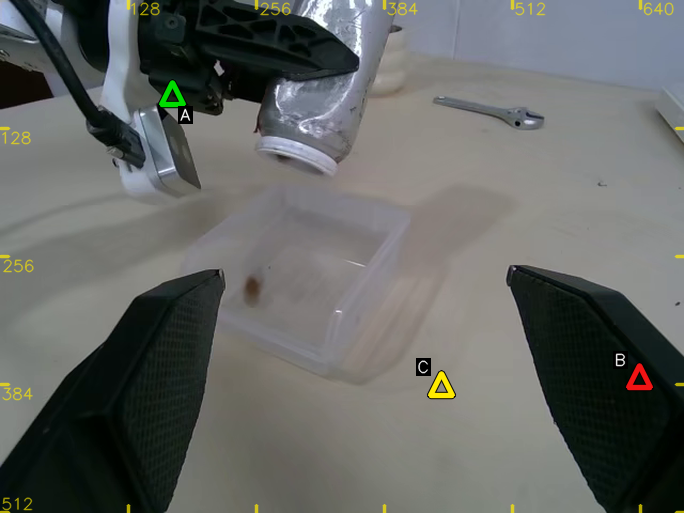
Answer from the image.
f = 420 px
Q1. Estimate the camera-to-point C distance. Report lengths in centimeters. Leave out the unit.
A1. 20.5

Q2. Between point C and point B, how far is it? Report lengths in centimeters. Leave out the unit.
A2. 15.2

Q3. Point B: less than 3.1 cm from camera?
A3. No.

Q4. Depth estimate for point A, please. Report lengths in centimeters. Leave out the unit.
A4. 20.7

